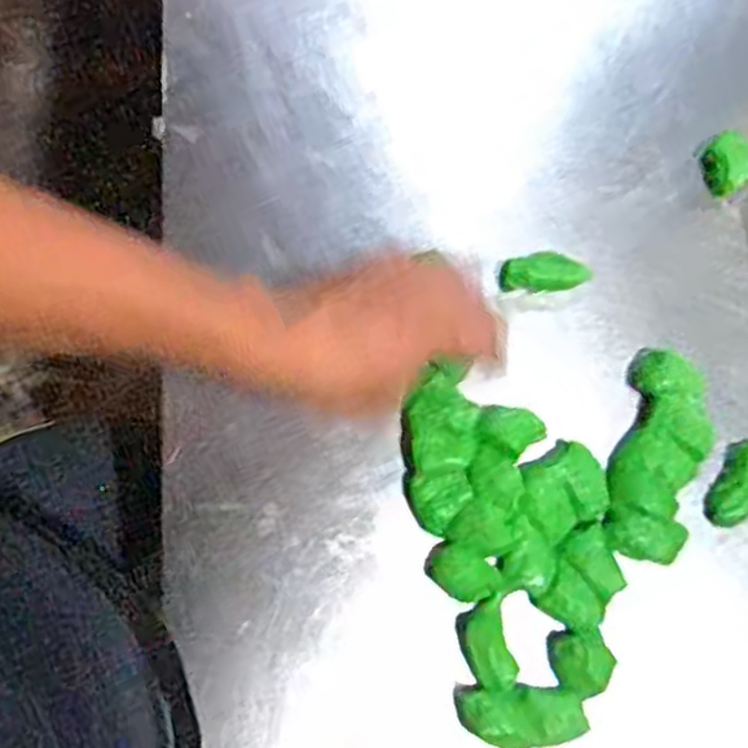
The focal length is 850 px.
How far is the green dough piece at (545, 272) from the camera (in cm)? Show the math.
Opposite edges: (498, 272), (592, 272)
Physical size ≈ 6.1 cm
Size in the image = 592 - 498 = 94 px
Depth = focal length × physical size / size in the image = 850 × 6.1 / 94 = 55.2 cm
